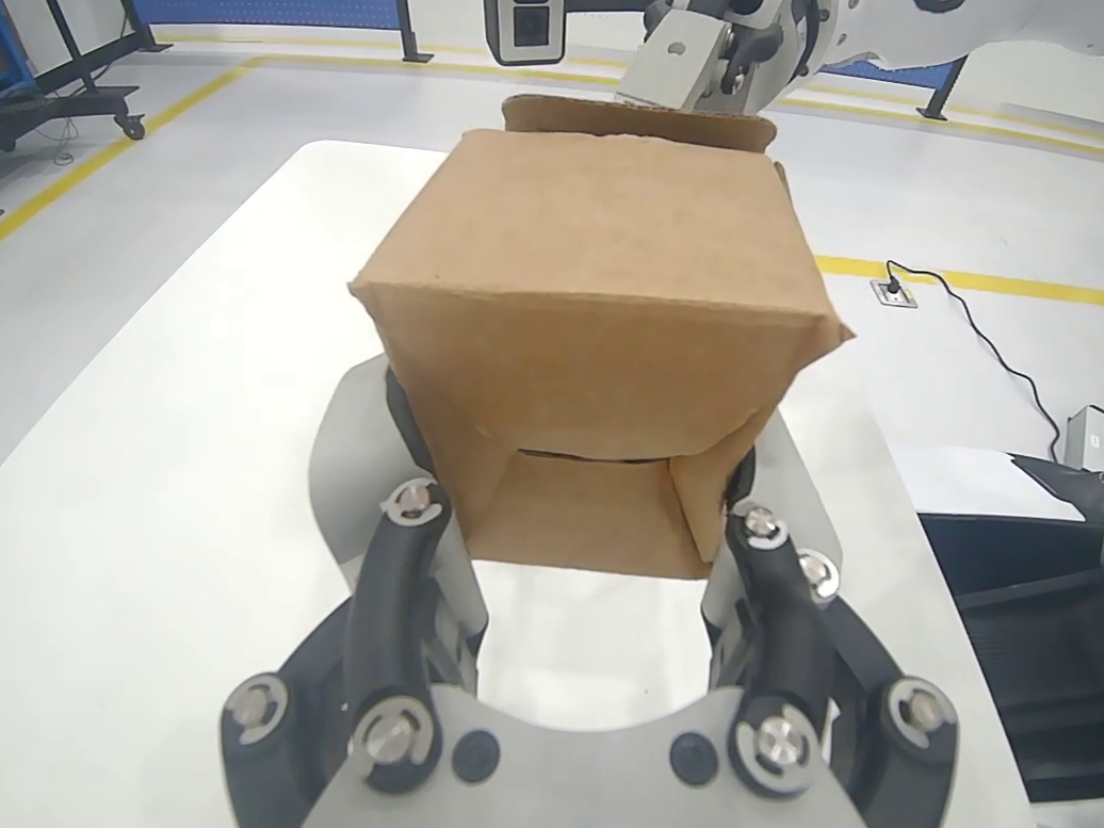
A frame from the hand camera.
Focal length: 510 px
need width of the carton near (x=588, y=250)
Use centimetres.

Roughly 7.2 cm.

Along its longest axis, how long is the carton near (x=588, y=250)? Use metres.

Roughly 0.103 m.

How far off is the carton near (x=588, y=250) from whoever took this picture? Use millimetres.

Maybe 85 mm.

